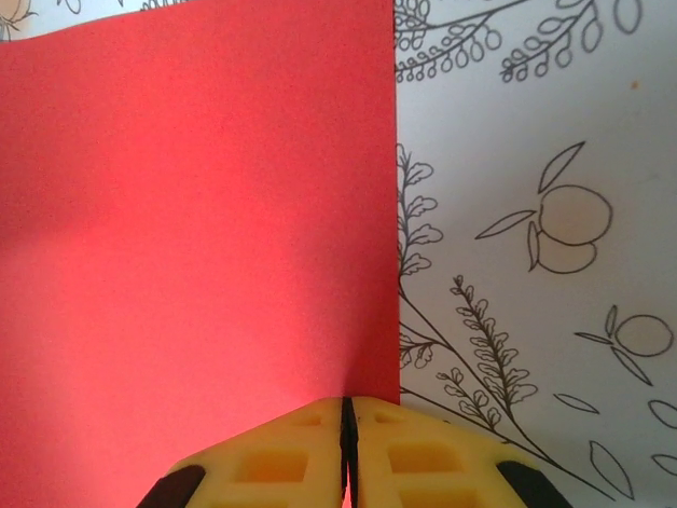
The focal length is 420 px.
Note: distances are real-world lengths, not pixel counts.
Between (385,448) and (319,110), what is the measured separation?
57mm

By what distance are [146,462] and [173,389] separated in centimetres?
3.4

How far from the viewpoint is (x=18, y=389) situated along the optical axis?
0.473ft

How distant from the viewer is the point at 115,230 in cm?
10.3

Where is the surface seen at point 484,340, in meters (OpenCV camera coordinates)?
(0.025, 0.015, 0.072)

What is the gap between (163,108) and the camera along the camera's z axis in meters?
0.087

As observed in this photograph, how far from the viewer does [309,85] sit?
0.236 feet

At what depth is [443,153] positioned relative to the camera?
65 mm

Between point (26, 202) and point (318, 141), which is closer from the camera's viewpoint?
point (318, 141)

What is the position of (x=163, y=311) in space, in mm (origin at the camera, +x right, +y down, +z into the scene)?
(-43, 14, 104)

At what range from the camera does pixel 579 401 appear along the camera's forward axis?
6.8 centimetres

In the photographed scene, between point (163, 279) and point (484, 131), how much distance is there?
0.078 metres

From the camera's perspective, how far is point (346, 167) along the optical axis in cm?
7.4

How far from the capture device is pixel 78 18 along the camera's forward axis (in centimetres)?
9.3

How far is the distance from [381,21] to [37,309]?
0.126 metres

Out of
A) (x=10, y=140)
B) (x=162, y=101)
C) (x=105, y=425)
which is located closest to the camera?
(x=162, y=101)

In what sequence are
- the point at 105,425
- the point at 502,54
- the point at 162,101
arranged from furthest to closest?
the point at 105,425, the point at 162,101, the point at 502,54

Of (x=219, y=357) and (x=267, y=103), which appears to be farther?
(x=219, y=357)

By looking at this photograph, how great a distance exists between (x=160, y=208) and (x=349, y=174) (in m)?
0.047

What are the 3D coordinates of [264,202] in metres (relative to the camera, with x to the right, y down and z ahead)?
(-0.015, -0.010, 0.083)

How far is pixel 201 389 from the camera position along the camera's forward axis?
10.7 cm

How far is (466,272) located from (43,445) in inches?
6.39

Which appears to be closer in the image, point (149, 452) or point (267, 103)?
point (267, 103)
